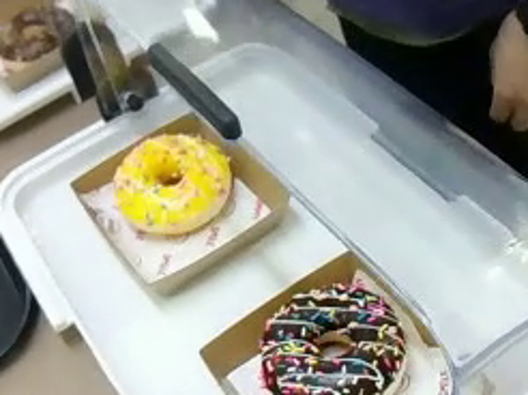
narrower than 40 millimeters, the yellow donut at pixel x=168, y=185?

No.

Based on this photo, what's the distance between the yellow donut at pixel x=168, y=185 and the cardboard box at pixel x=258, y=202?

Straight line: 77 millimeters.

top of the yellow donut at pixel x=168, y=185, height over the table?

It reaches 40 millimeters.

